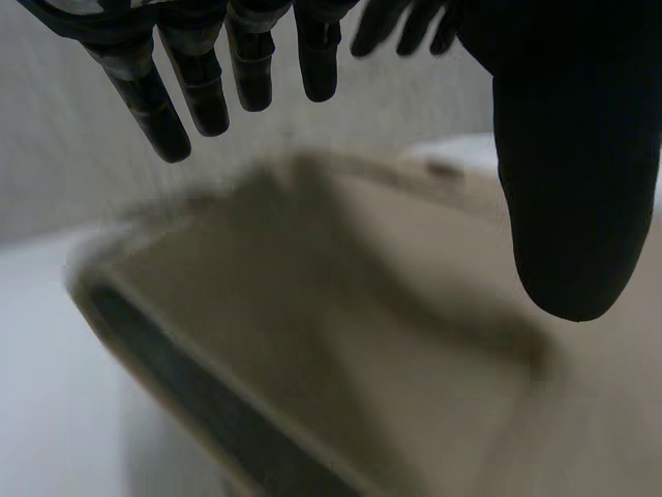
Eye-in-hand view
Q1. Which one is closer to the lens, point <294, 30> or point <76, 110>, in this image?
A1. Point <76, 110>.

Q2. Where along the depth axis is point <30, 202>, counting from the camera? A rough figure will do. Don't use digits.
A2. Twenty-one inches.

Q3. which one is more distant point <320, 115> or point <86, 170>
A3. Point <320, 115>.

Q4. i need the depth for point <56, 185>
A rough figure will do. Don't use digits.
A4. Twenty-one inches.

Q5. Tell me the distance between the camera and point <89, 128>. A rough figure will do. Don't use digits.
A5. Twenty-one inches.

Q6. Can you estimate how far point <56, 185> is from point <76, 110>? A rough figure will do. Don't use digits.
A6. Four inches.

